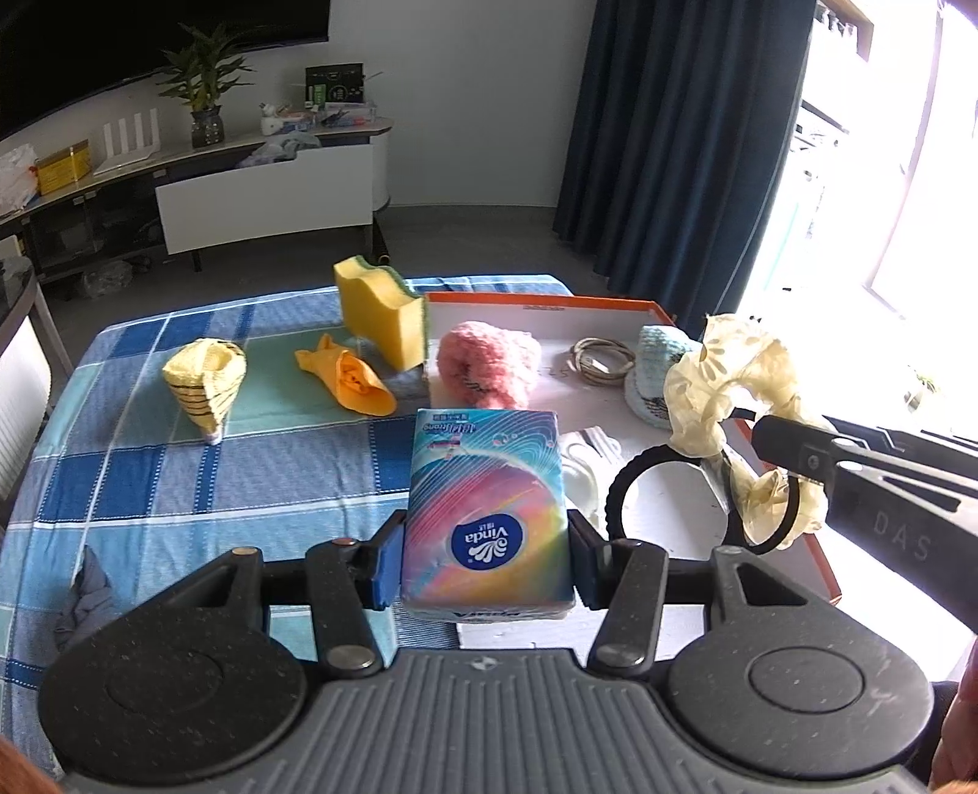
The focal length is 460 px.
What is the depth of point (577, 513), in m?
0.14
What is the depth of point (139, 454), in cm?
28.4
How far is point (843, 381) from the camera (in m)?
1.24
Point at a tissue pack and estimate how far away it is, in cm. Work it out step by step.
Position in the image: (486, 513)
Opposite edges: (407, 515), (566, 515)
Span in the image = 566 − 407 = 159 px
Real span ≈ 4.8 cm
Depth = focal length × real span / span in the image = 460 × 4.8 / 159 = 13.9 cm
